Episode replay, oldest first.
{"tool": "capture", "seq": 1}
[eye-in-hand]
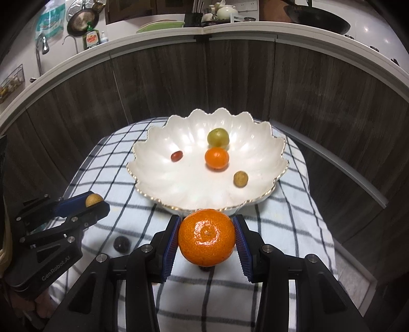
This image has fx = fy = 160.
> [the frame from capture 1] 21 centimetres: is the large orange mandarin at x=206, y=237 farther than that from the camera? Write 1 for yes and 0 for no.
0
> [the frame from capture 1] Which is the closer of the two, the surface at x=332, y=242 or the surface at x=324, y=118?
Measured from the camera, the closer of the surface at x=332, y=242 and the surface at x=324, y=118 is the surface at x=332, y=242.
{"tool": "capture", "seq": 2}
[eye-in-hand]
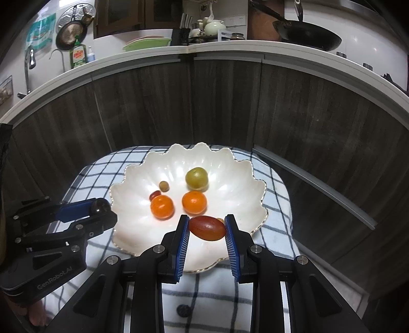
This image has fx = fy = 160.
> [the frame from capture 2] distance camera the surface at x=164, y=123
Along the camera's viewing axis, the surface at x=164, y=123 is 70.6 centimetres out.
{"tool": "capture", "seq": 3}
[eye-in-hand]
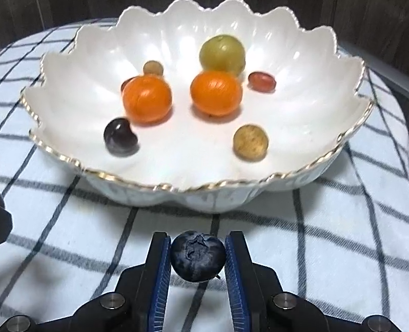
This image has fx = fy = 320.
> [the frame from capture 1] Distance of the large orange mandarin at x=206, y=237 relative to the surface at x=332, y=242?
The surface at x=332, y=242 and the large orange mandarin at x=206, y=237 are 23.8 centimetres apart.
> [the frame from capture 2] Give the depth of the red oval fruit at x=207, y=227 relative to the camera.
The distance from the camera to the red oval fruit at x=207, y=227 is 10.8 centimetres.
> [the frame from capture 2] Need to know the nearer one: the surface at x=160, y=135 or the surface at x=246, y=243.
In the depth comparison of the surface at x=160, y=135 and the surface at x=246, y=243, the closer one is the surface at x=246, y=243.
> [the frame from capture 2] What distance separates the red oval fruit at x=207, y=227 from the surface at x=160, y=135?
The red oval fruit at x=207, y=227 and the surface at x=160, y=135 sit about 70.0 centimetres from each other.
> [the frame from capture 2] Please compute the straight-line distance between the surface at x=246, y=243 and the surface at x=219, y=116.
Taking depth into account, the surface at x=246, y=243 and the surface at x=219, y=116 are 63.9 centimetres apart.
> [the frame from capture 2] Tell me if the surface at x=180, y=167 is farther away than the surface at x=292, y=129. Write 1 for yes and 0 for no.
0
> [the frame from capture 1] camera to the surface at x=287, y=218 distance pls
The surface at x=287, y=218 is at a depth of 22.3 centimetres.
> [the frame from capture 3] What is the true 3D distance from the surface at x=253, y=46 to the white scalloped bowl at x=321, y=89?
The distance separating the surface at x=253, y=46 and the white scalloped bowl at x=321, y=89 is roughly 10.2 centimetres.
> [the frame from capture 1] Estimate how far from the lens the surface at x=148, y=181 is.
The surface at x=148, y=181 lies at roughly 26.5 centimetres from the camera.
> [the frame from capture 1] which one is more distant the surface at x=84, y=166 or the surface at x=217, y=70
Seen from the camera, of the surface at x=84, y=166 and the surface at x=217, y=70 the further one is the surface at x=217, y=70.
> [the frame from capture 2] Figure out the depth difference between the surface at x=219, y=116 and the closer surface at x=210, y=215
Depth-wise, the surface at x=219, y=116 exceeds the surface at x=210, y=215 by 36.1 centimetres.
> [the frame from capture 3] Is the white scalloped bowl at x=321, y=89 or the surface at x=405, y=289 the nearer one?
Comparing the white scalloped bowl at x=321, y=89 with the surface at x=405, y=289, the nearer to the camera is the surface at x=405, y=289.
